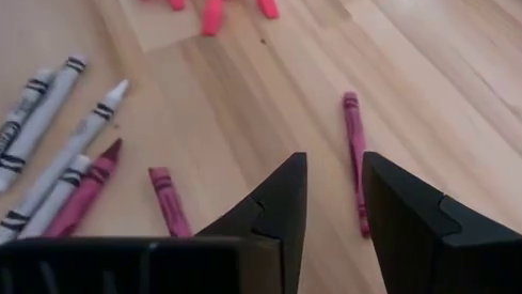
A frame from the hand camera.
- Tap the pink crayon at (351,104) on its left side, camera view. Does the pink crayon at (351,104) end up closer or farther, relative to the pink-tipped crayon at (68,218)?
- farther
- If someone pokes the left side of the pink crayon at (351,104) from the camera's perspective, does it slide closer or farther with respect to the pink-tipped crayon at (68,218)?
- farther
